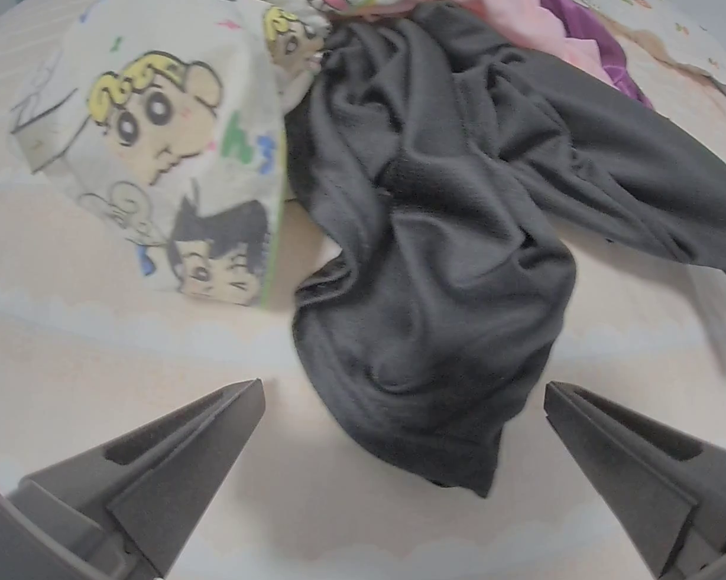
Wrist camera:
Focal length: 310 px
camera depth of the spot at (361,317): 10.9 cm
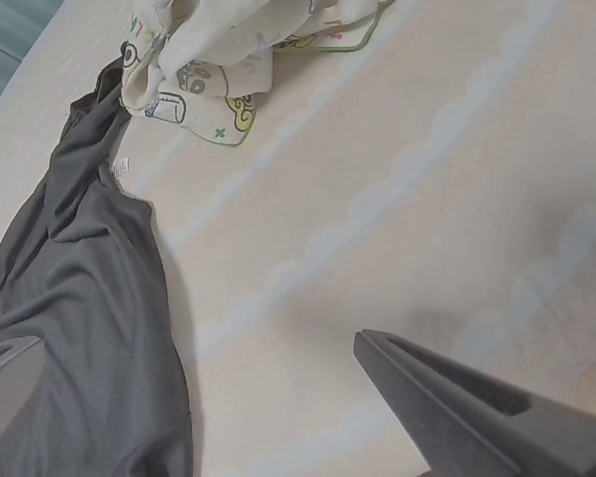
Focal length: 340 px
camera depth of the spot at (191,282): 21.1 cm
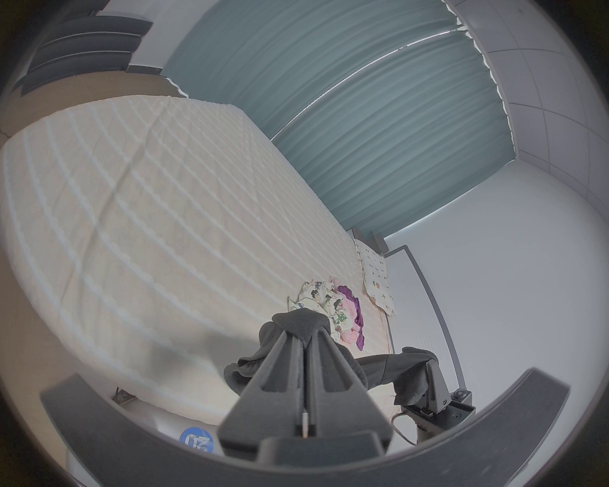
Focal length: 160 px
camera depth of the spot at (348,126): 129.0 cm
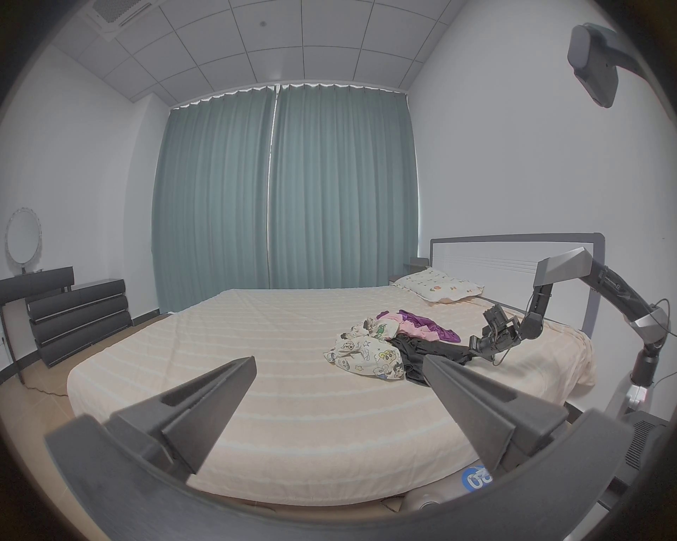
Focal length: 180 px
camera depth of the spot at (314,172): 183.8 cm
